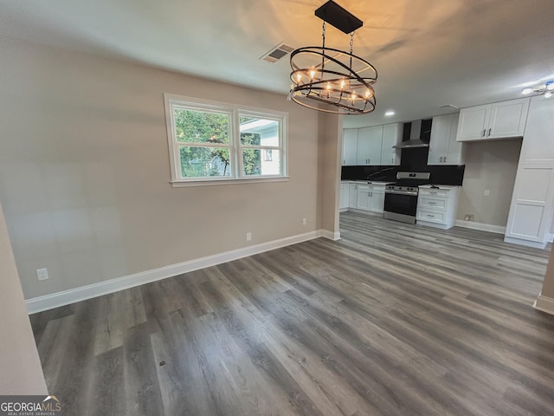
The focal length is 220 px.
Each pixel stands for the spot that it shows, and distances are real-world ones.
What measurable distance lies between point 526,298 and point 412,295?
3.92 ft

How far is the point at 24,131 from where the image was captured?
2.06 metres

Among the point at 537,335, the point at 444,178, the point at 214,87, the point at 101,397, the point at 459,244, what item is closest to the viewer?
the point at 101,397

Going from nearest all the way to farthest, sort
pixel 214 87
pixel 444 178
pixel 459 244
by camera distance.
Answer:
pixel 214 87
pixel 459 244
pixel 444 178

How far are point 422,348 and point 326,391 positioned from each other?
90 cm

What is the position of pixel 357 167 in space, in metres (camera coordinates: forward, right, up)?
(7.21, 2.67, 1.33)

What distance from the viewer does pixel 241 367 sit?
1.62 m

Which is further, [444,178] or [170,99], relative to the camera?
[444,178]

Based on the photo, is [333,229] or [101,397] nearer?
[101,397]

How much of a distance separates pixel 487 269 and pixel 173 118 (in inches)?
184

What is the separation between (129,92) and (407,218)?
598 cm

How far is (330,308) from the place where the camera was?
7.47 feet

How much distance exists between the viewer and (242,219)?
3502 millimetres

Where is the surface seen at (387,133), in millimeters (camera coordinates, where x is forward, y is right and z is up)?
(5969, 3011, 2043)

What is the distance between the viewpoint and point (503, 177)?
4477 millimetres

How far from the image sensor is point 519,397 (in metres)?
1.38

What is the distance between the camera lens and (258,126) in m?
3.60

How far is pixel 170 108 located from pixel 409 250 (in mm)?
4210

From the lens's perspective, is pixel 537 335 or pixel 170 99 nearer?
pixel 537 335

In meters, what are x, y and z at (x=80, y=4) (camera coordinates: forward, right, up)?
(1.57, -1.41, 1.46)

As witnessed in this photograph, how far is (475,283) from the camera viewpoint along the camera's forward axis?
8.78 ft

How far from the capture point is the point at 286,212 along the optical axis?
4.00 meters

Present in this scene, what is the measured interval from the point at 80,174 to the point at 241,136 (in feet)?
6.56
